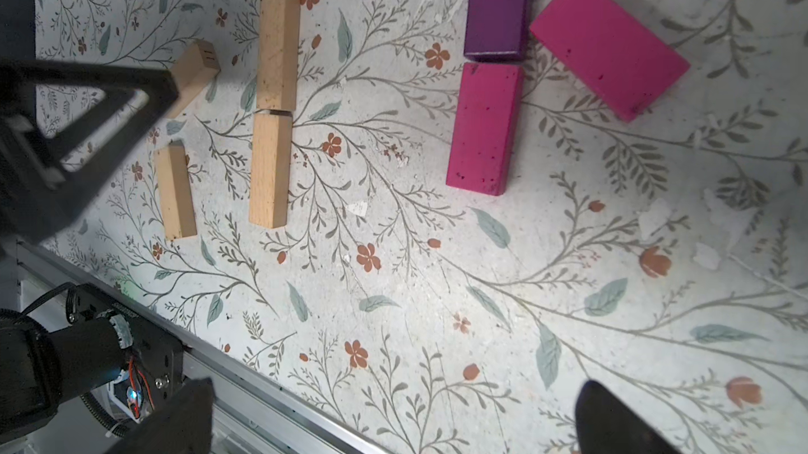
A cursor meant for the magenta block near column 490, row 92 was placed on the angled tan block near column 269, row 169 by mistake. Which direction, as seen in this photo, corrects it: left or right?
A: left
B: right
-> B
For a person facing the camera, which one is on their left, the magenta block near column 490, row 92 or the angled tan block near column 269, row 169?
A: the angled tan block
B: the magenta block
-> B
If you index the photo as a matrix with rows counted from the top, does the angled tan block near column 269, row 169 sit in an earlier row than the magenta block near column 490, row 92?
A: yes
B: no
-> B
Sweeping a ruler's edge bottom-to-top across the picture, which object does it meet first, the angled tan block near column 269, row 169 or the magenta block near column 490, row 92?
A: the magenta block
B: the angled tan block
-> B
